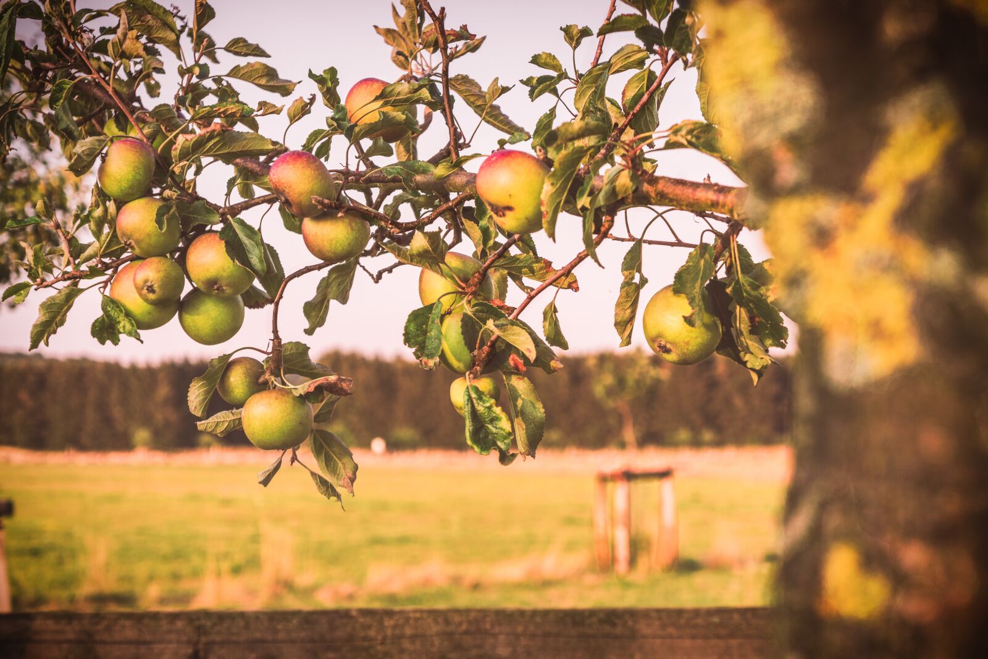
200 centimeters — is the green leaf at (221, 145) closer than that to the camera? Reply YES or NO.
YES.
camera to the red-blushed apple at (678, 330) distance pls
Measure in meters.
The z-distance from the camera to the red-blushed apple at (678, 330) is 0.947 meters.
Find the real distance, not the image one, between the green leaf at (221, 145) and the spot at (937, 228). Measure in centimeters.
The green leaf at (221, 145) and the spot at (937, 228) sit about 66.6 centimeters from each other.
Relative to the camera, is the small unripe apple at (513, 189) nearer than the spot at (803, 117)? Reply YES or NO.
NO.
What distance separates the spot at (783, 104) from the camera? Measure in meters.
Along the camera's viewing axis, the spot at (783, 104) is 0.562 meters out.
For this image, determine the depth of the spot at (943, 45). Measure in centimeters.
The depth of the spot at (943, 45) is 54.9 centimeters.
